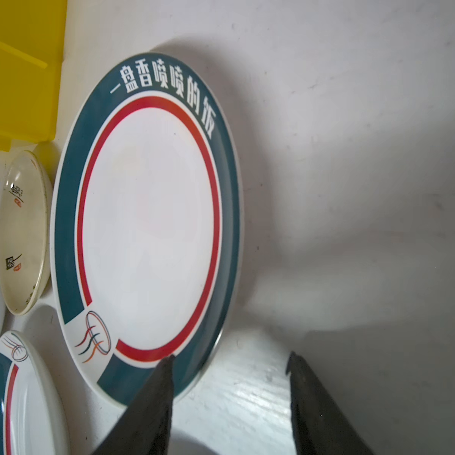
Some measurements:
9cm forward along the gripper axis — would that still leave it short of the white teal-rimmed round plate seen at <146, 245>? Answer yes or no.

No.

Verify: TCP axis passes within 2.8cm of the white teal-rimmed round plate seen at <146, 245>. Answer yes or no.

No.

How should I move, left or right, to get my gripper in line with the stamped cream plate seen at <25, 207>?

Left.

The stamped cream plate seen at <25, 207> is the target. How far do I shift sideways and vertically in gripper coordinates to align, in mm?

233mm to the left, 27mm down.

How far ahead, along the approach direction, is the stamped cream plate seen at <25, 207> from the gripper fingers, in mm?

208mm.

